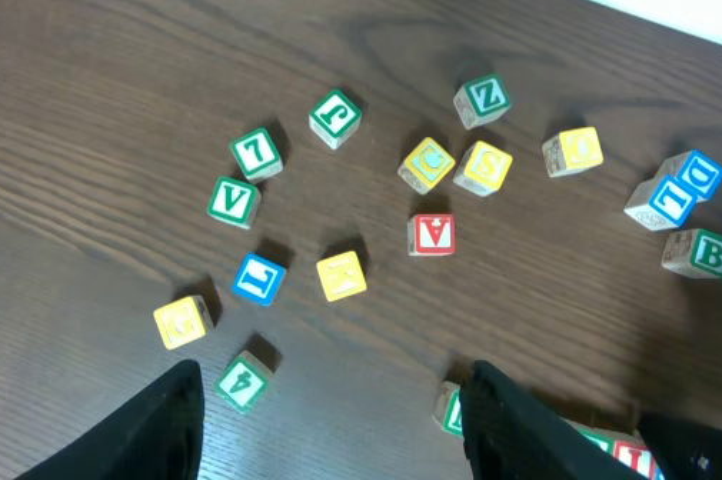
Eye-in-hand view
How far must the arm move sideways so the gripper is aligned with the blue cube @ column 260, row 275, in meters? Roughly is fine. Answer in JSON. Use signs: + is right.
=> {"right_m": -0.05}
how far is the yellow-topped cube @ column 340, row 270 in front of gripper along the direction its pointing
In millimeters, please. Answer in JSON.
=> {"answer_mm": 219}
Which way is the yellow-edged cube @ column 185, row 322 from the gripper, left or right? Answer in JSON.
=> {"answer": "left"}
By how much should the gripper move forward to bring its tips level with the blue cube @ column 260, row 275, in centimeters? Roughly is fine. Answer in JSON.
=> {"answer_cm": 22}
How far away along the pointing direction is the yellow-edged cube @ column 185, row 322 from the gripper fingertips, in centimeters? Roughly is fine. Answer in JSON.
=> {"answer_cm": 20}
